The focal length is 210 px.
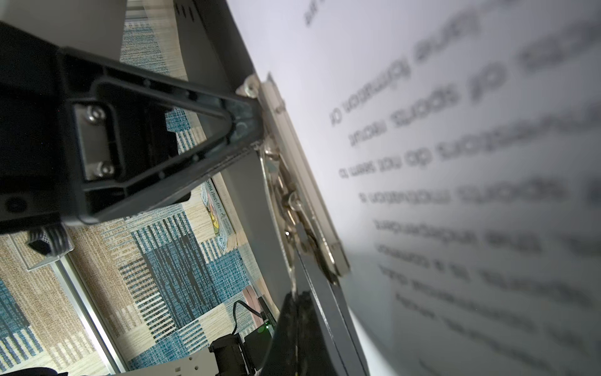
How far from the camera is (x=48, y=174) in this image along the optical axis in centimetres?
8.7

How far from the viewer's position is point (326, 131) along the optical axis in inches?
2.45

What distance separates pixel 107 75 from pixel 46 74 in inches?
0.72

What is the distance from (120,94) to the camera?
0.10 metres

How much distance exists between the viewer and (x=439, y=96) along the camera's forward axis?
0.119ft

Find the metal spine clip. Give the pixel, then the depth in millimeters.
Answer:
[302,195], 91 millimeters

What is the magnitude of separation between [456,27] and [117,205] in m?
0.13

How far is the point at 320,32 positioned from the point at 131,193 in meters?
0.10

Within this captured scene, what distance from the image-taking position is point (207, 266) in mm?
693

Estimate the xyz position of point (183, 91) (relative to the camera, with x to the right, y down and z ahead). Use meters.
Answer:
(-0.055, -0.043, 0.102)

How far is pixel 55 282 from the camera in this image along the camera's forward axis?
0.52m

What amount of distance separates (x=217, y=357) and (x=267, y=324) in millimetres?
106

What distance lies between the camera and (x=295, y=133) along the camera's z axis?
0.271 ft

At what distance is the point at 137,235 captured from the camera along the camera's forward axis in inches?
23.87

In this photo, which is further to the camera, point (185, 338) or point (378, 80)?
point (185, 338)

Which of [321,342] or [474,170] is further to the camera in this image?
[321,342]

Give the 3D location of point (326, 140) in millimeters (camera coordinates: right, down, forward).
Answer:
(9, -13, 65)

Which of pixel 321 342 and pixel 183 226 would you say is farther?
pixel 183 226
